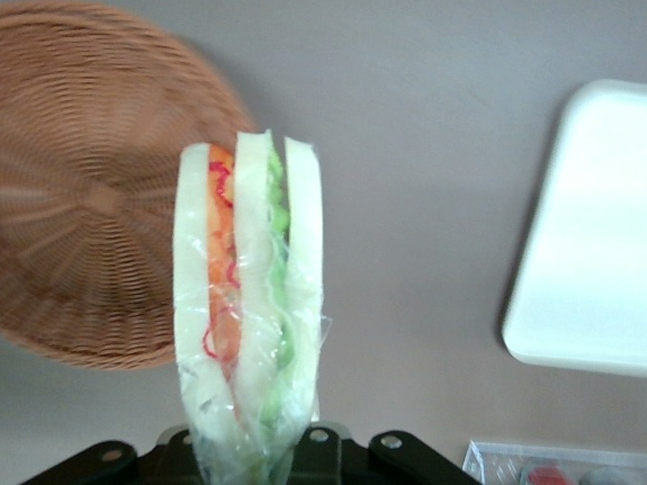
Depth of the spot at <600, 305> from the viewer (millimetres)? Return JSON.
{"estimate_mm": 440}
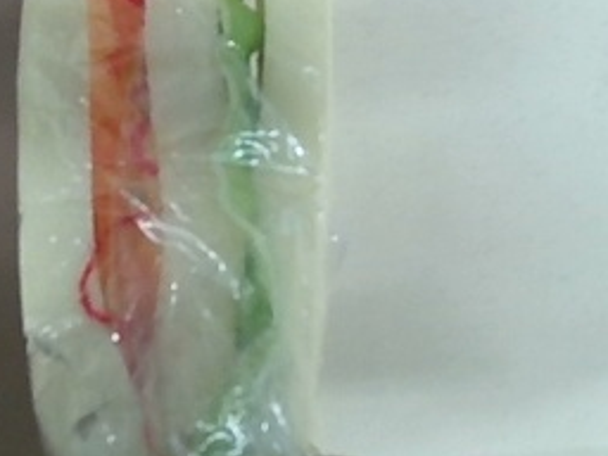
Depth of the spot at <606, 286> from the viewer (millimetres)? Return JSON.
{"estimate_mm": 259}
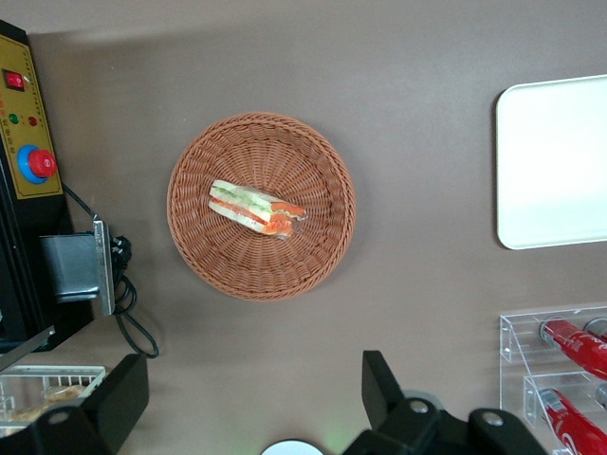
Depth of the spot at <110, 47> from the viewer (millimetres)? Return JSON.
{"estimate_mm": 579}
